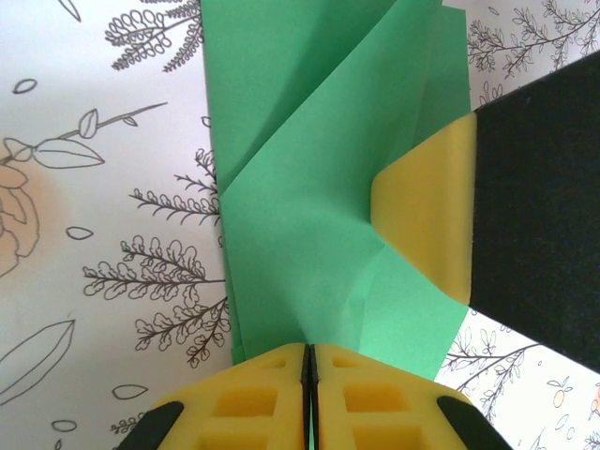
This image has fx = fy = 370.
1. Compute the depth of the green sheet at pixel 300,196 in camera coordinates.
About 0.096 meters.
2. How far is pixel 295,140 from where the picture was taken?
About 0.096 meters.
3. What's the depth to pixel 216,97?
About 0.088 meters.
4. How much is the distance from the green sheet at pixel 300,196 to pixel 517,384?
About 0.129 meters.
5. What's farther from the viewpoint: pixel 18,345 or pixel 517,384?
Pixel 517,384.
